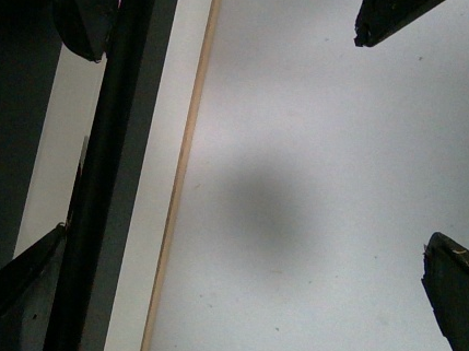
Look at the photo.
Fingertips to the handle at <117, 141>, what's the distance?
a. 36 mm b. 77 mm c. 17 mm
a.

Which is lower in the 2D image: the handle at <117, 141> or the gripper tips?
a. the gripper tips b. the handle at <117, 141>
a.

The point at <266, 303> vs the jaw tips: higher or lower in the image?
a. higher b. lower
b.

